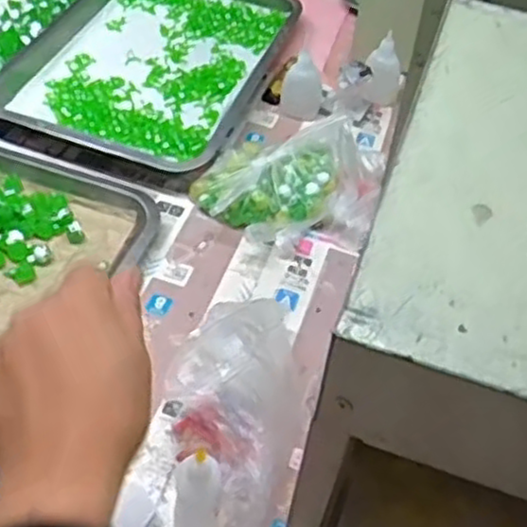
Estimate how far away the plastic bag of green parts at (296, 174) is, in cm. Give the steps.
Endpoints: (192, 184), (379, 178)
Real size ≈ 17.9 cm
Size in the image = √((379 − 192)² + (184 − 178)²) = 187 px
Focal length ≈ 730 px
Distance from the camera = focal length × real size / size in the image = 730 × 17.9 / 187 = 69.9 cm
